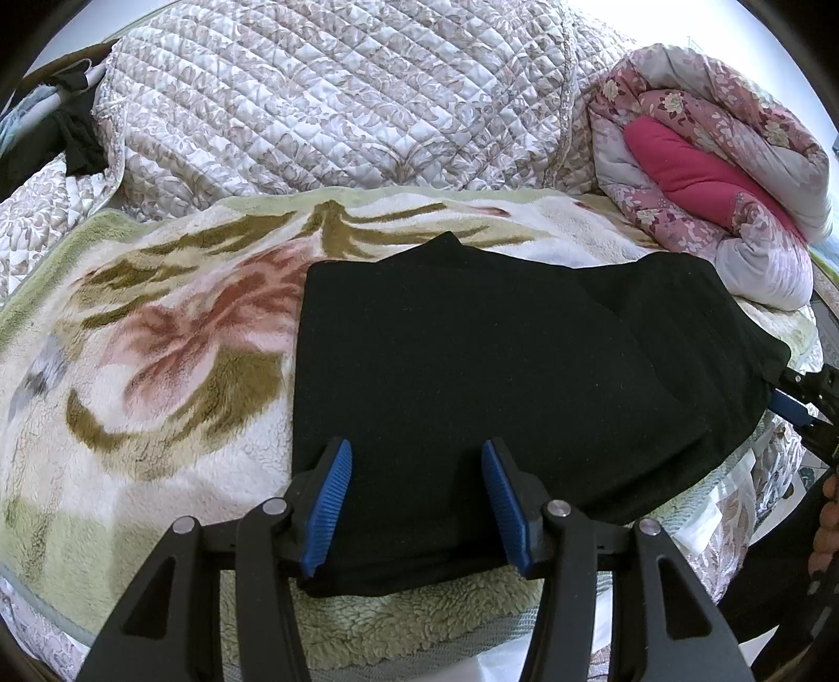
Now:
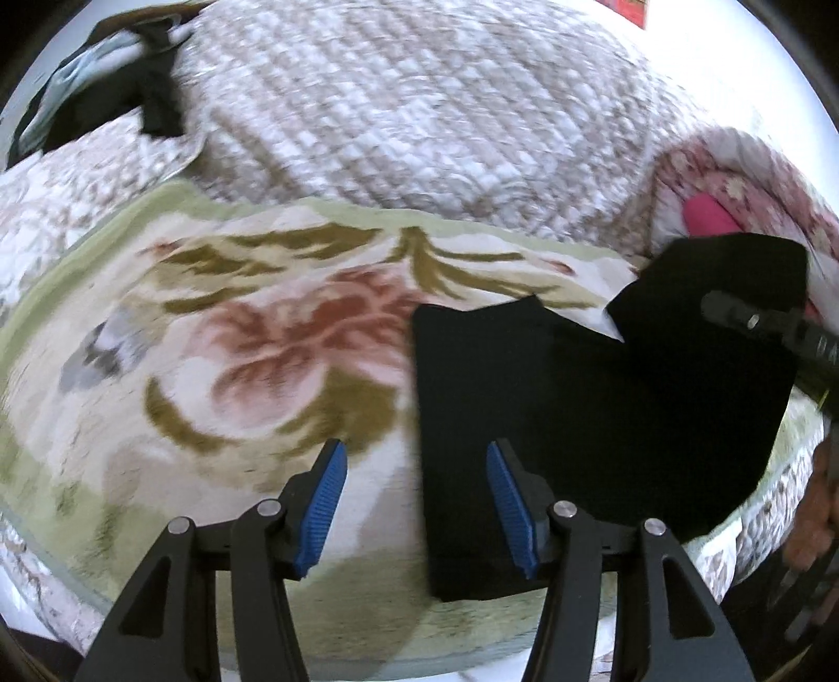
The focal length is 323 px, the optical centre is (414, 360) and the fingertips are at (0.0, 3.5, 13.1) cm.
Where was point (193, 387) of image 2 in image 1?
[107, 393]
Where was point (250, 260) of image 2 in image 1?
[163, 266]
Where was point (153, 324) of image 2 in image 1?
[73, 342]
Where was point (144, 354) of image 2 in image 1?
[65, 370]
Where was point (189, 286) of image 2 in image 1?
[106, 301]
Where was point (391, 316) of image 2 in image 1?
[290, 285]
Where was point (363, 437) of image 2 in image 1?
[242, 409]
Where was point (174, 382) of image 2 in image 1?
[90, 391]
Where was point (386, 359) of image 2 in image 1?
[275, 326]
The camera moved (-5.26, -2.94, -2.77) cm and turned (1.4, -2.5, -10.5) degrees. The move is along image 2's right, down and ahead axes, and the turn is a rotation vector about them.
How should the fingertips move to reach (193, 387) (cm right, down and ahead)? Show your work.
In image 1: (107, 393)
Lens distortion: too large to triangulate
Estimated depth ≈ 17.4 cm
Right of the camera ≈ -14.4 cm
Down from the camera ≈ 1.8 cm
Offset = (right, down, depth) − fingertips = (-14.4, 1.8, 17.4) − (0.0, 3.5, 13.1) = (-14.4, -1.7, 4.3) cm
Between the fingers? no
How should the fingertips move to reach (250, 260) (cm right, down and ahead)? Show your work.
In image 1: (163, 266)
Lens distortion: too large to triangulate
Estimated depth ≈ 26.7 cm
Right of the camera ≈ -15.5 cm
Down from the camera ≈ -9.4 cm
Offset = (right, down, depth) − fingertips = (-15.5, -9.4, 26.7) − (0.0, 3.5, 13.1) = (-15.5, -12.9, 13.6) cm
Between the fingers? no
